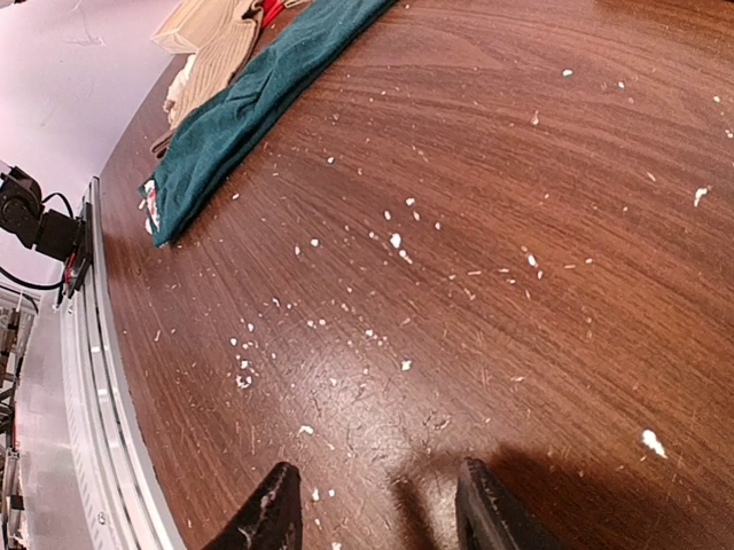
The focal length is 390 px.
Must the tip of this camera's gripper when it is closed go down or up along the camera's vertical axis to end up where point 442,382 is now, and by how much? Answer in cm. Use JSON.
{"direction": "up", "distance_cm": 2.2}

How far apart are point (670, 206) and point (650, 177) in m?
0.011

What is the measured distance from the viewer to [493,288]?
11.1 cm

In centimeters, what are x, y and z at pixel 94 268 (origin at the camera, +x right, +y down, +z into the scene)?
(-31.5, -0.4, 36.6)

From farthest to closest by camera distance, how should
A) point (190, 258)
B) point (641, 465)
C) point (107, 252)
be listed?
point (107, 252)
point (190, 258)
point (641, 465)

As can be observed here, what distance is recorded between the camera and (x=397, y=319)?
0.415ft

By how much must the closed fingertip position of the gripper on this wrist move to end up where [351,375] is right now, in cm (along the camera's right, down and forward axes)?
(-0.9, -2.0, 3.7)

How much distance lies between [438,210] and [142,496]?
0.229 metres

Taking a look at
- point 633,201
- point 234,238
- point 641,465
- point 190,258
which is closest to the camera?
point 641,465

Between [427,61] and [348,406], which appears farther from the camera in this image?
[427,61]

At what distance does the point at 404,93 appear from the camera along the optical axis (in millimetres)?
163

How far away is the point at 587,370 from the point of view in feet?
0.290

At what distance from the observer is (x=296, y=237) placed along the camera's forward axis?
0.170m

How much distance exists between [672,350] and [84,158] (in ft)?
2.605

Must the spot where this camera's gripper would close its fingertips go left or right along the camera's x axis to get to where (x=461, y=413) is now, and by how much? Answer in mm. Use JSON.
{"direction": "right", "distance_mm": 24}

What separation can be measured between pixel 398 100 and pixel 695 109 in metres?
0.122

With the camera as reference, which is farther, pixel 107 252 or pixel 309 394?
pixel 107 252

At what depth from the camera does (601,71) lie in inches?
4.34

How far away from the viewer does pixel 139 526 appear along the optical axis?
0.570ft

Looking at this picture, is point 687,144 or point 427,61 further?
point 427,61

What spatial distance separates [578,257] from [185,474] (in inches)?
7.74

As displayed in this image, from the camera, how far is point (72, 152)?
0.532m

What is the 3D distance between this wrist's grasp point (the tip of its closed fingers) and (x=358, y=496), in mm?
27

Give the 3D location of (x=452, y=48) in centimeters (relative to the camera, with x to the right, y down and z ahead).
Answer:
(3.7, -10.2, 15.6)

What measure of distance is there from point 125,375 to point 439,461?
23.7cm

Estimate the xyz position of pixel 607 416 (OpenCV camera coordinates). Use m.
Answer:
(0.059, 0.036, 0.081)

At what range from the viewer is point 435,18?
170 mm
